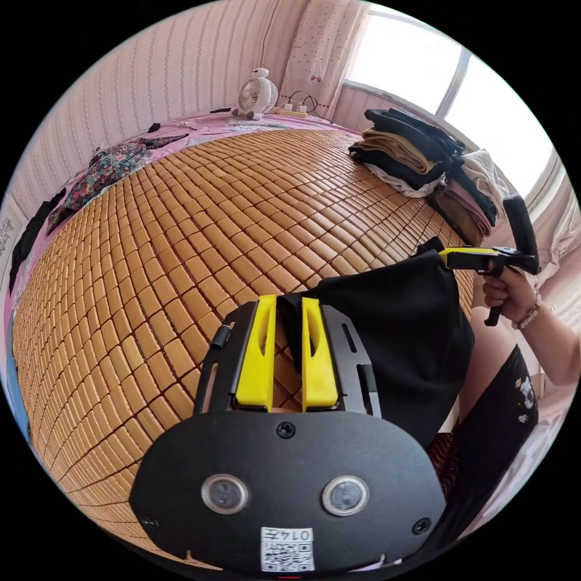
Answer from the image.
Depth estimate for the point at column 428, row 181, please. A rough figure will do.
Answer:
About 33cm.
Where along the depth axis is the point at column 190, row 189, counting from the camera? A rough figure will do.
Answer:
About 25cm.
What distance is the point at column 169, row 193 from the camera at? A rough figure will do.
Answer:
About 24cm.
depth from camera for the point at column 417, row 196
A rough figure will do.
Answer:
About 40cm.
